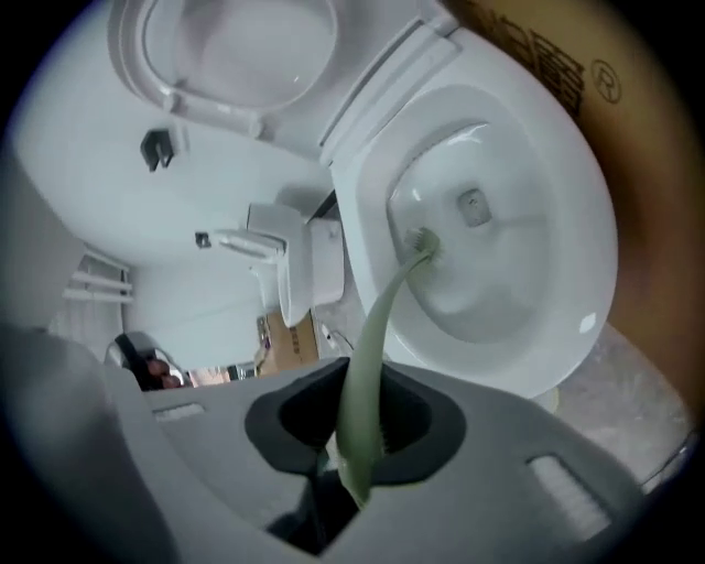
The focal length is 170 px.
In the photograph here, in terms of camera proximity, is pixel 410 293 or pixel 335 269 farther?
pixel 335 269

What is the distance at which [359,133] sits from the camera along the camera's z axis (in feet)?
0.814

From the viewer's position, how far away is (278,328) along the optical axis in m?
1.554

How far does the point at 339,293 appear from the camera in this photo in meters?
1.175

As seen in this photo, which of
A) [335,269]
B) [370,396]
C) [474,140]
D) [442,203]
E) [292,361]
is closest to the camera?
[370,396]

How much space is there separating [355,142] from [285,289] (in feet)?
3.428

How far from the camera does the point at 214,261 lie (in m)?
1.965

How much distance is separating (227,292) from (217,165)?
2.069 meters

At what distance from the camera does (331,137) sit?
288mm

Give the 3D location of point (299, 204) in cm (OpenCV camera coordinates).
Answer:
(-43.1, -56.0, 116.8)

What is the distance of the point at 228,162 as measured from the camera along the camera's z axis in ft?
2.035

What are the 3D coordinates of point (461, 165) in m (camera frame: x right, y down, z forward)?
(0.222, -0.237, 0.278)

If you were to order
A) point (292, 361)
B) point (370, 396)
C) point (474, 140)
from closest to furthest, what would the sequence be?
point (370, 396), point (474, 140), point (292, 361)

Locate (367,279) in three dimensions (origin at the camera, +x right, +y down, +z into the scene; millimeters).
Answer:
(19, 2, 274)

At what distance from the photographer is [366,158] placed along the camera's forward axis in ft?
0.896

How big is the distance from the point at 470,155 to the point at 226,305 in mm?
2902

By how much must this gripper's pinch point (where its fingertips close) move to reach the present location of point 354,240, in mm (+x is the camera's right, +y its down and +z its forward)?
(4, -122, 198)

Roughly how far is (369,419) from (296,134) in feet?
1.459

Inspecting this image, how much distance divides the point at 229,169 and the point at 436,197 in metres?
0.997

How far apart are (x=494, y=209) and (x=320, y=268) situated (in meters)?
0.940

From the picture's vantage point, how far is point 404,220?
0.357 m

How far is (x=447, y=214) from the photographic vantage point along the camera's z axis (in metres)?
0.372

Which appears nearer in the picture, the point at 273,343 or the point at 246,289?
the point at 273,343

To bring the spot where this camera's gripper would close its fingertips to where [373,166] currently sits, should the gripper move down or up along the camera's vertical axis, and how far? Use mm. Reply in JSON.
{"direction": "up", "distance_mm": 269}

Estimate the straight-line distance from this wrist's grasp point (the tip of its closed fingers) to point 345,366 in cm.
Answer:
1.2

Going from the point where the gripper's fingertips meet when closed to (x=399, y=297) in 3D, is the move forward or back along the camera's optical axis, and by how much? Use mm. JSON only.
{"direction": "forward", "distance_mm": 156}

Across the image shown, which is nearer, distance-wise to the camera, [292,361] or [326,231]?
[326,231]
